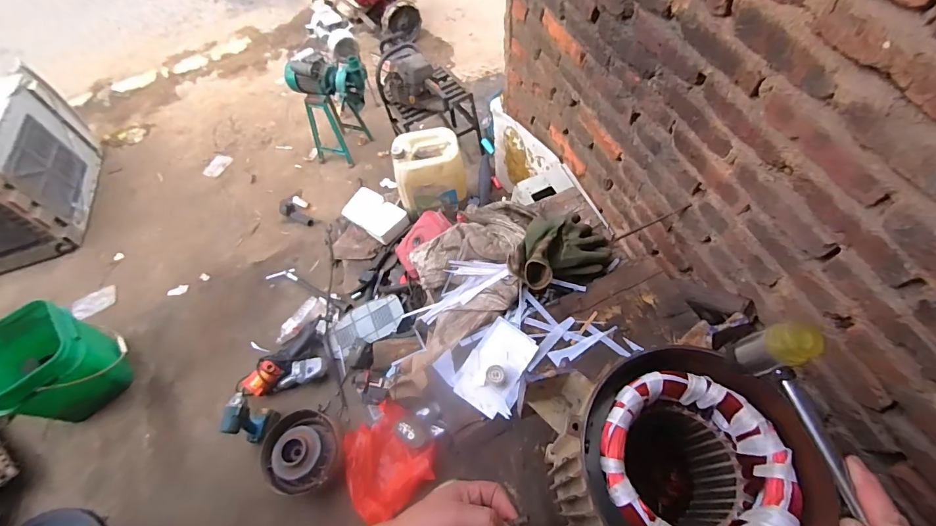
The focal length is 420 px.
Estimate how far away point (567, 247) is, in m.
0.733
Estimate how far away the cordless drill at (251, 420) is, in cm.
143.6
